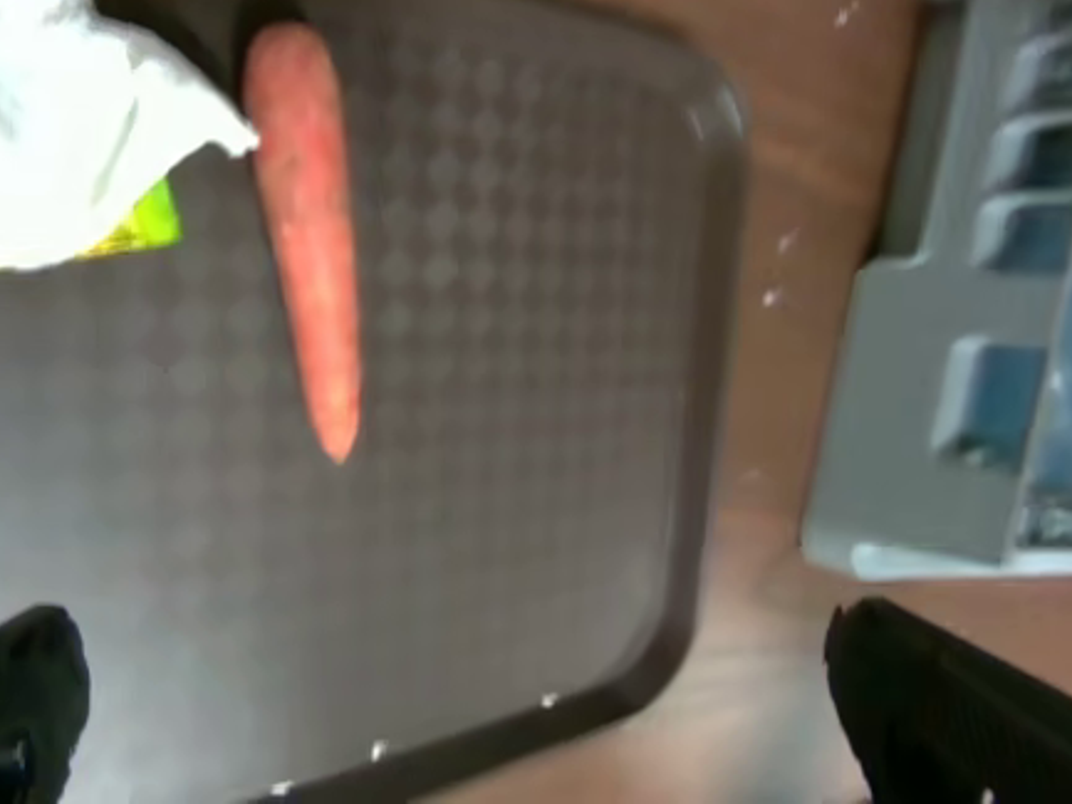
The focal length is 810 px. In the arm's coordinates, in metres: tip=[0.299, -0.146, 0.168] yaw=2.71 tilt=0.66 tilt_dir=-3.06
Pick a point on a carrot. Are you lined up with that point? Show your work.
Carrot: pixel (288, 82)
Where the gripper would land if lowered straight down: (122, 397)
Offset right in the picture: about 0.040 m
Offset up in the picture: about 0.090 m
Picture right, in the arm's axes = (cos(yaw), sin(yaw)) = (cos(2.71), sin(2.71)) = (-0.908, 0.418)
Picture up, in the arm's axes = (-sin(yaw), cos(yaw)) = (-0.418, -0.908)
Move = offset right * picture right + offset up * picture up = 0.040 * (-0.908, 0.418) + 0.090 * (-0.418, -0.908) = (-0.074, -0.065) m
Target = tip + move = (0.299, -0.146) + (-0.074, -0.065) = (0.225, -0.211) m
Distance to move = sqrt((-0.074)^2 + (-0.065)^2) = 0.098 m
Lined up (within 0.02 m)? 0.098 >= 0.02, so no
